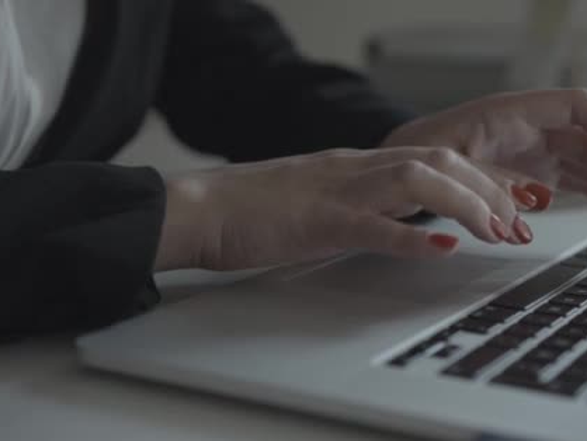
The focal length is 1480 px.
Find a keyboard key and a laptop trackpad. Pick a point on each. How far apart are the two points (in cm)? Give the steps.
Keyboard key: pixel (537, 287), depth ≈ 70.1 cm
Laptop trackpad: pixel (417, 277), depth ≈ 71.7 cm
Offset across the image ≈ 5.7 cm
Depth offset = 71.7 - 70.1 = 1.6 cm
Total distance = sqrt(offset across the image^2 + depth offset^2) = sqrt(5.7^2 + 1.6^2) = 5.9 cm
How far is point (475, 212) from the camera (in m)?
0.684
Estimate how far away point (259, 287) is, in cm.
70.0
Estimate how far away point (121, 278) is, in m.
0.652
